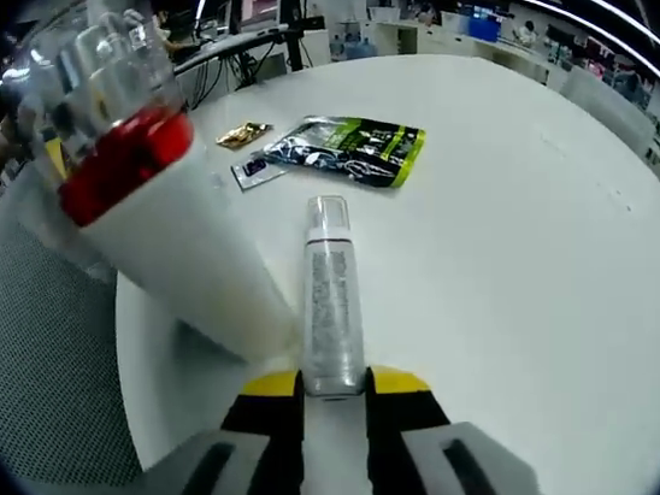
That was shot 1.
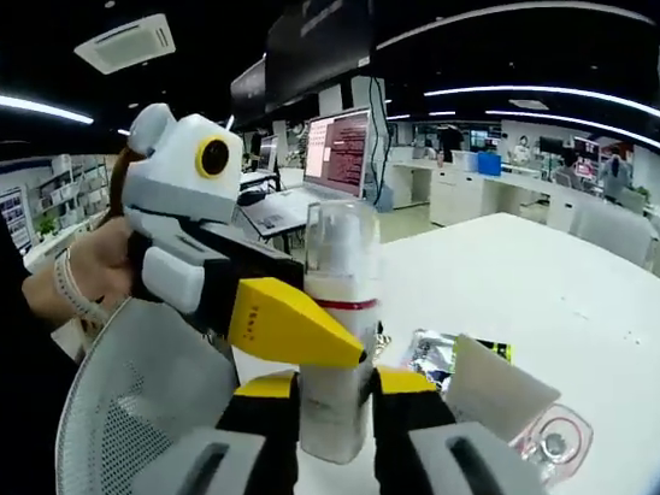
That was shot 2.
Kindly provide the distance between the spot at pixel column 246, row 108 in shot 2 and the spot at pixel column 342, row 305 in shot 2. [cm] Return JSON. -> {"answer_cm": 155.2}
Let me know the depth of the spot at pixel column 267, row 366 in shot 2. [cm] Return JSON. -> {"answer_cm": 32.3}
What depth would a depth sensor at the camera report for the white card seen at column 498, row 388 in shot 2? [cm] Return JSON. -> {"answer_cm": 8.4}
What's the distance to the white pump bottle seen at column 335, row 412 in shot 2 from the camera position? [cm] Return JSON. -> {"answer_cm": 8.9}
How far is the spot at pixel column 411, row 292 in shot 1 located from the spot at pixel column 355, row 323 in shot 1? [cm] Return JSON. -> {"answer_cm": 4.9}
